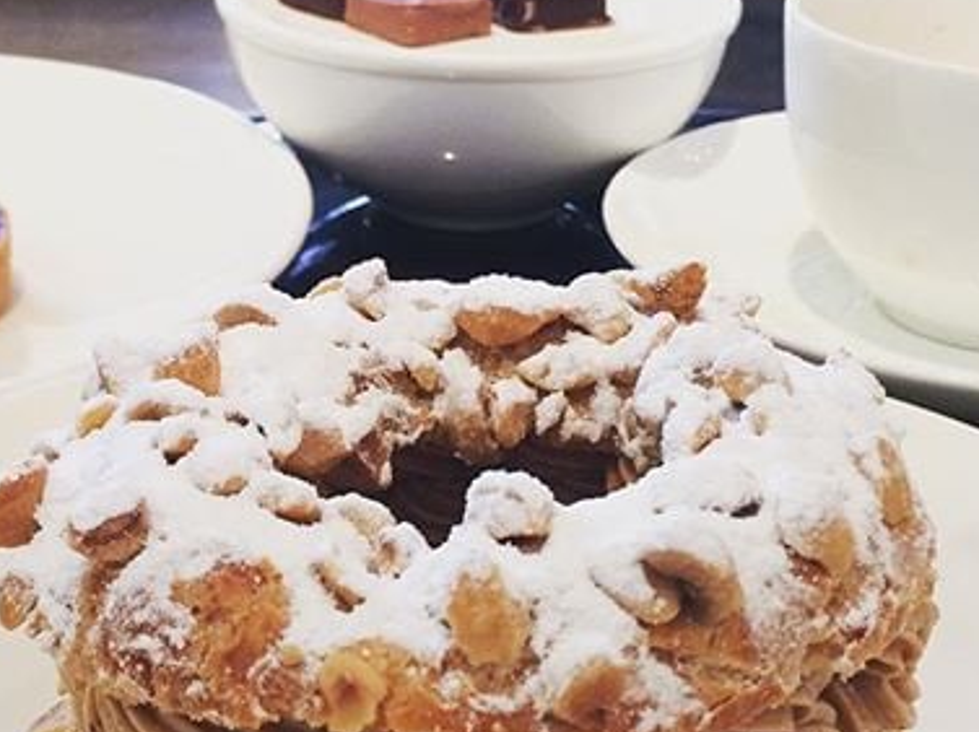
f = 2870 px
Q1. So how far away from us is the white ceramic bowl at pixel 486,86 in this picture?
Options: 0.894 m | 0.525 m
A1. 0.525 m

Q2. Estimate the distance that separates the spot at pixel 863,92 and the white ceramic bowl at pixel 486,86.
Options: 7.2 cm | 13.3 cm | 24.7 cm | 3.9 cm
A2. 7.2 cm

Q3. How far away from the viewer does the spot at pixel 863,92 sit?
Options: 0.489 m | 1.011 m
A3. 0.489 m

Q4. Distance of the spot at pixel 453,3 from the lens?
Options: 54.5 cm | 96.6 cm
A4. 54.5 cm

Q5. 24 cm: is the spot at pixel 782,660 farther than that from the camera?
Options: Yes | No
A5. Yes

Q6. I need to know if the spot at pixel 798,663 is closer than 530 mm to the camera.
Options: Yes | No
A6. Yes

